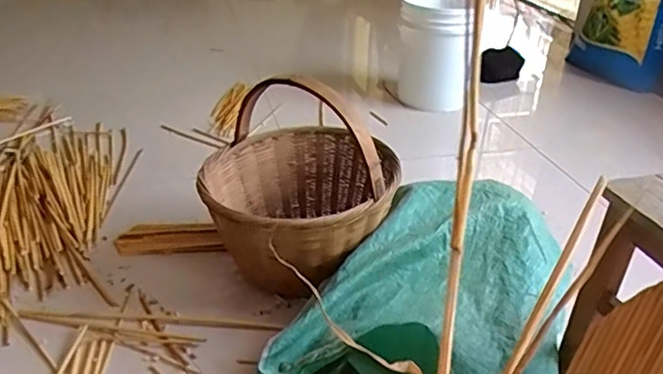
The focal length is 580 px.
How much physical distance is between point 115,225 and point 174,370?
65.7 cm

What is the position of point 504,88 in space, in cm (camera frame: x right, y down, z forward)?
(76.8, -43.6, 258.7)

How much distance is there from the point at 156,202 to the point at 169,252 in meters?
0.336

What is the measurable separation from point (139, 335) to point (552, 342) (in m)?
0.761

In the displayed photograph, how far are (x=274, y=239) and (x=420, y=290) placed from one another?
28.6 cm

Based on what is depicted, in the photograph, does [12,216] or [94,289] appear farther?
[12,216]

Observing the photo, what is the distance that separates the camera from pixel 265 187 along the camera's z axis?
1432 millimetres

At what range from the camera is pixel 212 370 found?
1078mm

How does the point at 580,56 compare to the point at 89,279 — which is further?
the point at 580,56

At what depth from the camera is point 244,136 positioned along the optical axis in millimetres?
1346

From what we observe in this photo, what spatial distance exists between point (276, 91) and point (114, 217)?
0.787 meters

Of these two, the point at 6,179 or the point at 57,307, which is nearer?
the point at 57,307

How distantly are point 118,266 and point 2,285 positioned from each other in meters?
0.237

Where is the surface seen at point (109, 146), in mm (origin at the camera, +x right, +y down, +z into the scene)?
(-692, -125, 1814)

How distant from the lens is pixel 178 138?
187.8 centimetres

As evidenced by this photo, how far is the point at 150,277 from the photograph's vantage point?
1317 millimetres

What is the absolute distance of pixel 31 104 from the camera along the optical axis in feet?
6.682

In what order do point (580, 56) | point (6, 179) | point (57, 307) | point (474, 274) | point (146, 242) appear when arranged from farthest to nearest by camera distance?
point (580, 56) → point (6, 179) → point (146, 242) → point (57, 307) → point (474, 274)

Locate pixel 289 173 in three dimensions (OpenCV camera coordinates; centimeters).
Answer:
(-10.3, -3.2, 144.2)

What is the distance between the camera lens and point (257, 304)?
122.1 cm

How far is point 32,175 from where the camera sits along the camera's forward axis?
5.234 ft

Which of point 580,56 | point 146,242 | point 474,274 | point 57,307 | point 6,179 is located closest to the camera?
point 474,274

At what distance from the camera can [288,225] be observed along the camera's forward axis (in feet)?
3.521
